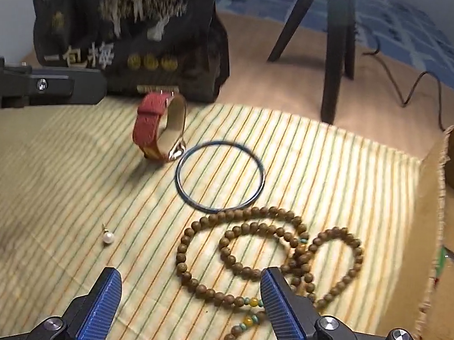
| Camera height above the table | 17 centimeters. |
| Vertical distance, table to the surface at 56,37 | 8 centimeters. |
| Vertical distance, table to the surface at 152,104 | 5 centimeters. |
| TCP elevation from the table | 4 centimeters. |
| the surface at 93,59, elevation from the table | 5 centimeters. |
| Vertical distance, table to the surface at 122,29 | 8 centimeters. |
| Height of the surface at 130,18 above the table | 9 centimeters. |
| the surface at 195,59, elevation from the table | 5 centimeters. |
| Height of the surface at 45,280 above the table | 0 centimeters. |
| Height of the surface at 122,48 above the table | 6 centimeters. |
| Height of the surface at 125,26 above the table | 8 centimeters. |
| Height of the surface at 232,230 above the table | 0 centimeters. |
